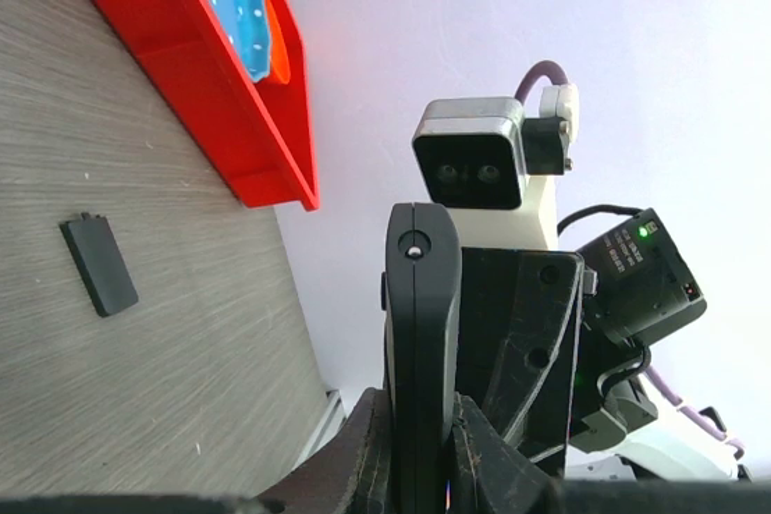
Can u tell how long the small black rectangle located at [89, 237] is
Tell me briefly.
The longest visible dimension of the small black rectangle located at [89, 237] is 5.7 centimeters.
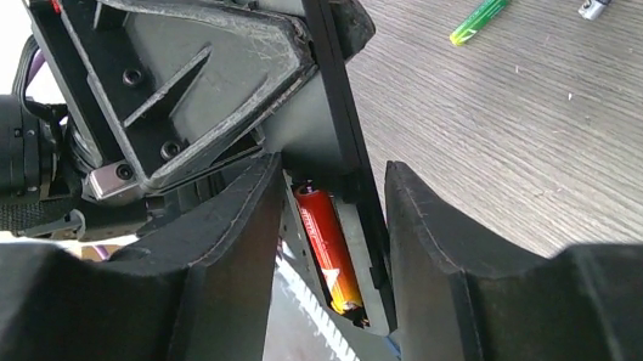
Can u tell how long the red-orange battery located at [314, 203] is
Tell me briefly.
The longest visible dimension of the red-orange battery located at [314, 203] is 4.1 centimeters.
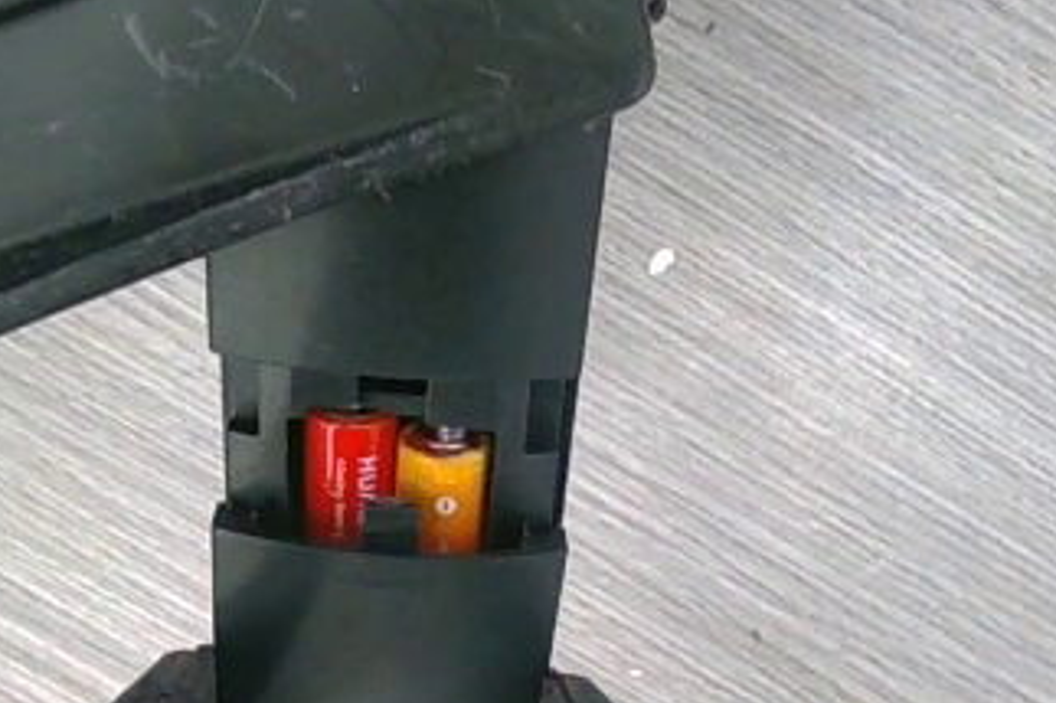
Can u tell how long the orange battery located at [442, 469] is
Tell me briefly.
The longest visible dimension of the orange battery located at [442, 469] is 1.3 centimeters.
